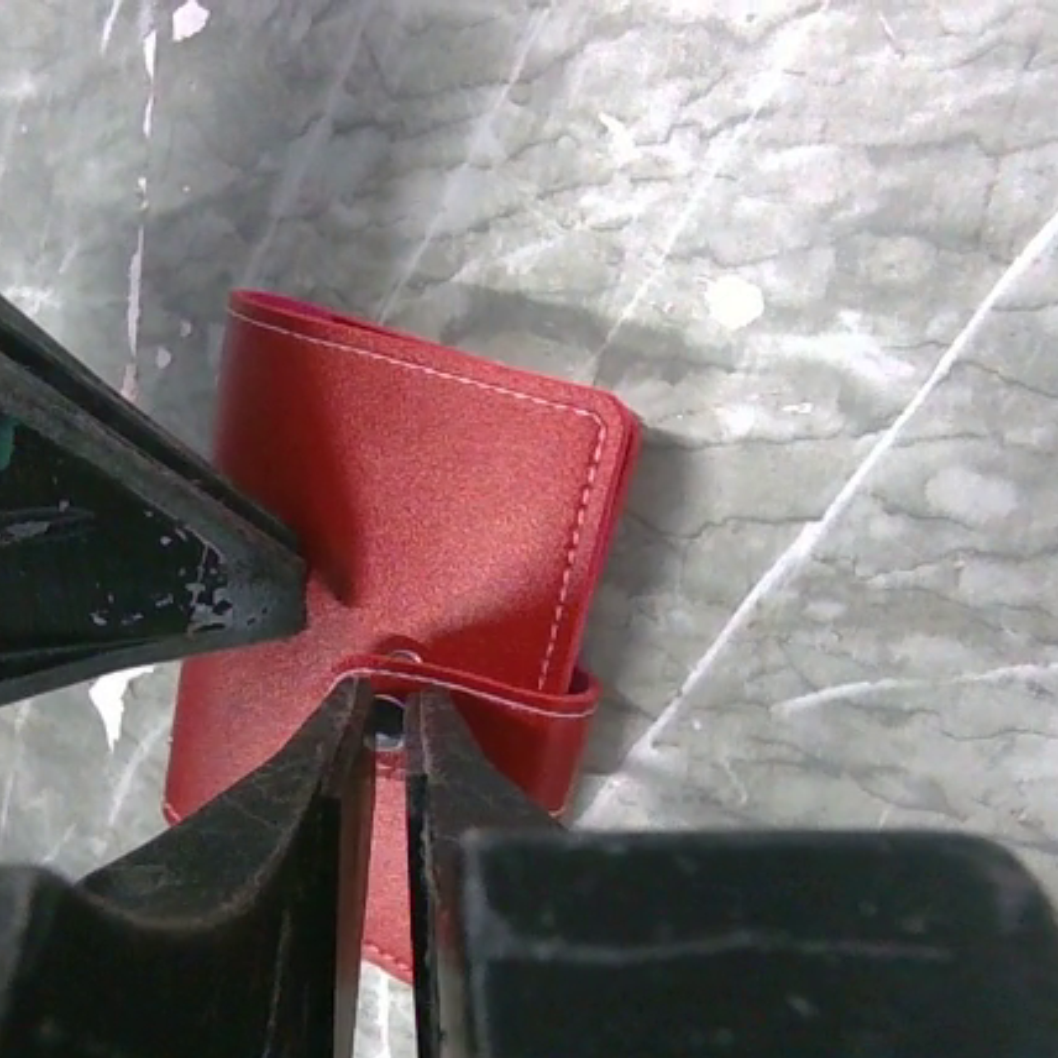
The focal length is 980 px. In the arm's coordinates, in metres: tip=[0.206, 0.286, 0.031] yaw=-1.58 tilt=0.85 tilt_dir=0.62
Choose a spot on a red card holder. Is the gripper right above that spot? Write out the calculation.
Red card holder: pixel (446, 483)
Going straight down, the gripper lands at: (428, 686)
Gap right in the picture ≈ 0.002 m
Gap up in the picture ≈ 0.032 m
Picture right, in the arm's axes = (cos(yaw), sin(yaw)) = (cos(-1.58), sin(-1.58)) = (-0.009, -1.000)
Picture up, in the arm's axes = (-sin(yaw), cos(yaw)) = (1.000, -0.009)
Move = gap right * picture right + gap up * picture up = 0.002 * (-0.009, -1.000) + 0.032 * (1.000, -0.009) = (0.032, -0.002) m
Goal = tip + move = (0.206, 0.286) + (0.032, -0.002) = (0.238, 0.284) m
Length of the move = sqrt(0.032^2 + (-0.002)^2) = 0.032 m
Lined up (within 0.02 m)? 0.032 >= 0.02, so no
